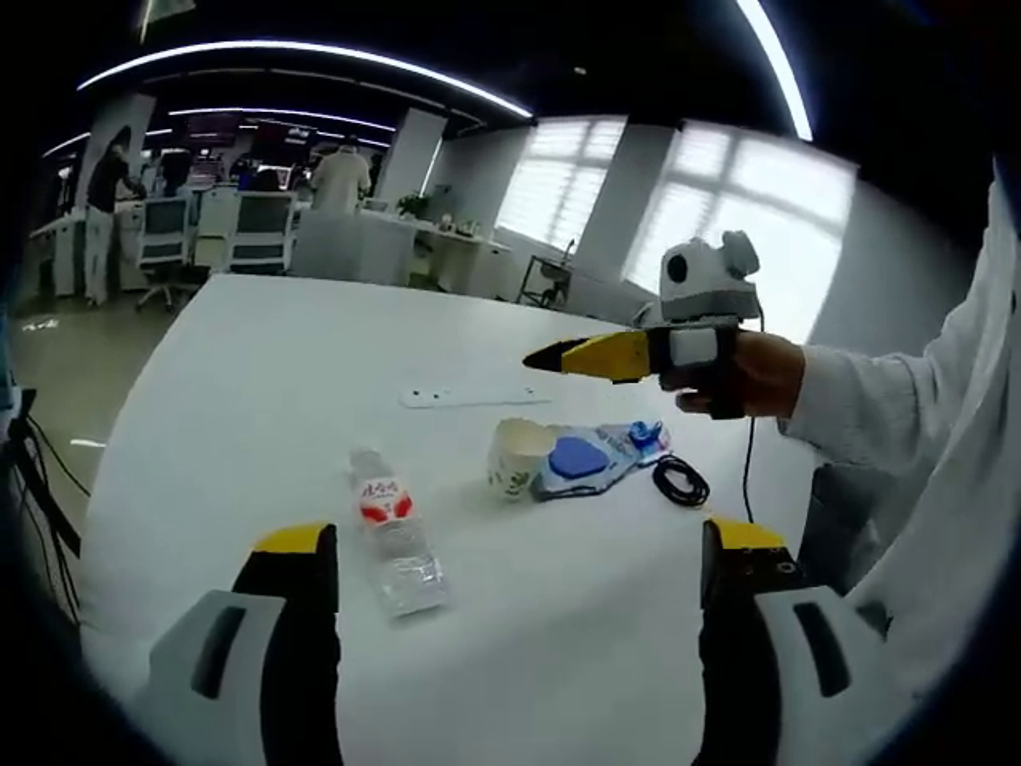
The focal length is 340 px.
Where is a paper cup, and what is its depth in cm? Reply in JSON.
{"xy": [522, 442], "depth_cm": 36.1}
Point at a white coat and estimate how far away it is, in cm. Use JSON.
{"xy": [342, 174], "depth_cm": 193.7}
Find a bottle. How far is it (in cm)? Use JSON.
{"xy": [409, 575], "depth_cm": 21.7}
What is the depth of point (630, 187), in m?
2.76
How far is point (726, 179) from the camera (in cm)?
201.8
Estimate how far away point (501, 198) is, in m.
4.42
